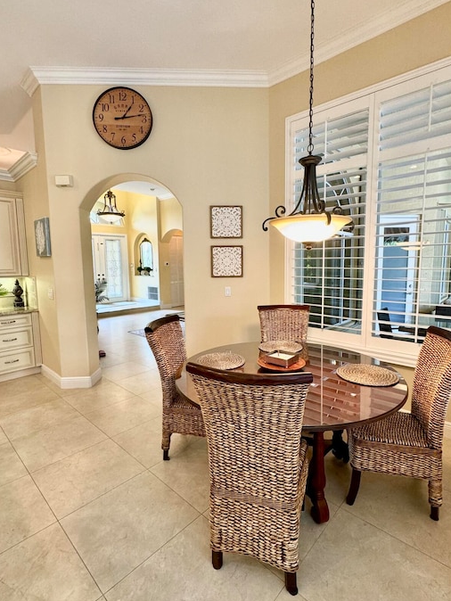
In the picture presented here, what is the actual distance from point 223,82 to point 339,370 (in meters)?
3.16

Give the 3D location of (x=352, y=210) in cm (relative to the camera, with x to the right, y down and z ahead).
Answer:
(119, -84, 286)

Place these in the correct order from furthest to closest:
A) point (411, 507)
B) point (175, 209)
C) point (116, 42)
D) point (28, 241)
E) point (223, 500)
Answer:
point (175, 209) > point (28, 241) > point (116, 42) > point (411, 507) > point (223, 500)

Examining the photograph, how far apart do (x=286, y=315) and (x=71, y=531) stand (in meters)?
2.15

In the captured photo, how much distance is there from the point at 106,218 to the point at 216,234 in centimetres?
511

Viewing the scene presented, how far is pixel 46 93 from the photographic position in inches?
129

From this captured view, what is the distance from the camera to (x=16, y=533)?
1.81m

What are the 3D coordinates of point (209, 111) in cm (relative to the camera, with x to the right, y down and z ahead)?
(-16, -205, 335)

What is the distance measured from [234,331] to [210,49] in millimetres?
2840

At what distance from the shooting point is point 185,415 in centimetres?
224

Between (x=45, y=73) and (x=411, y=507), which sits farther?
(x=45, y=73)

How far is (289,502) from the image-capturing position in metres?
1.31

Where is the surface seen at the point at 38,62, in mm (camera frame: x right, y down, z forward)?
(-1848, -2364, 3112)

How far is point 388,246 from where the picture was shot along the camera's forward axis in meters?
2.66

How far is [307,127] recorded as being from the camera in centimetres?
308

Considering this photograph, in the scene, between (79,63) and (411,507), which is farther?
(79,63)

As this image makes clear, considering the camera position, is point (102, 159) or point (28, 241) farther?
point (28, 241)

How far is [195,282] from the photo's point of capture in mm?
3535

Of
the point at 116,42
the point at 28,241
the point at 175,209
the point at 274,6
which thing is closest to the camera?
the point at 274,6

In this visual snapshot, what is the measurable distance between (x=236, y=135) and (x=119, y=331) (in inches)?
187

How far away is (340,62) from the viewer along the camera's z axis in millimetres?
2793

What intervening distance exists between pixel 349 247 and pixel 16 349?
416cm

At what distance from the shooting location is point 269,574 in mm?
1514
